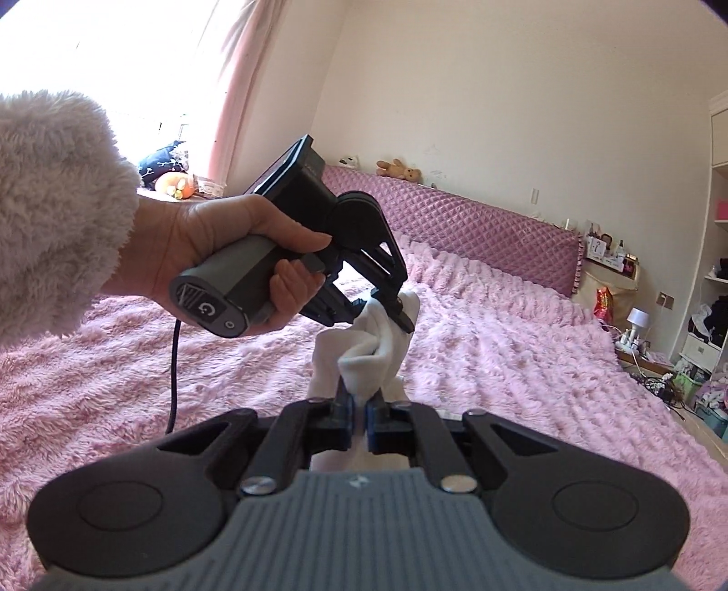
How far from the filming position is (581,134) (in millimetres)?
1745

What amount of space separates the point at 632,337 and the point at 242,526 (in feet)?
5.581

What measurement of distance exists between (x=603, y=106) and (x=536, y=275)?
1427 millimetres

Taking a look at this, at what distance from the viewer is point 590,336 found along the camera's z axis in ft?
3.890

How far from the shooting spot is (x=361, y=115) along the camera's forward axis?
7.193ft

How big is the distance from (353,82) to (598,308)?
7.351 feet

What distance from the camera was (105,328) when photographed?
0.382 metres

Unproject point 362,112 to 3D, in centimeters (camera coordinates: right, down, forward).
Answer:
(2.7, -140.5, 218.6)

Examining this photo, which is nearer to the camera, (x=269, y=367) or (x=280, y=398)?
(x=280, y=398)

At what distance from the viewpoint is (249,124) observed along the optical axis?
1652 millimetres

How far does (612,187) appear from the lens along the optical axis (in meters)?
1.749

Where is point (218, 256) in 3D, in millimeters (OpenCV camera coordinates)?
(-75, -27, 170)

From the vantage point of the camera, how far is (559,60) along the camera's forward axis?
1635 millimetres

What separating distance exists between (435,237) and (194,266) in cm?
187.0

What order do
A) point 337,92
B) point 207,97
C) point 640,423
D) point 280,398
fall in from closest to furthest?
point 280,398 < point 640,423 < point 207,97 < point 337,92

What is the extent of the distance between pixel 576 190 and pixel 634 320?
1.097 m

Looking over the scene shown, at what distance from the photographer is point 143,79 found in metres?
1.467

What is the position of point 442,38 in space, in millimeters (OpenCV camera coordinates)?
(607, -1965, 1873)

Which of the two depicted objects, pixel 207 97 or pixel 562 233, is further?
pixel 562 233

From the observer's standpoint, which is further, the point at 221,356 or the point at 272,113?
the point at 272,113

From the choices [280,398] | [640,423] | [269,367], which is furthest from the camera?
[640,423]

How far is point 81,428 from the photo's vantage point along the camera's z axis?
0.713ft

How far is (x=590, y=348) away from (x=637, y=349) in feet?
1.524
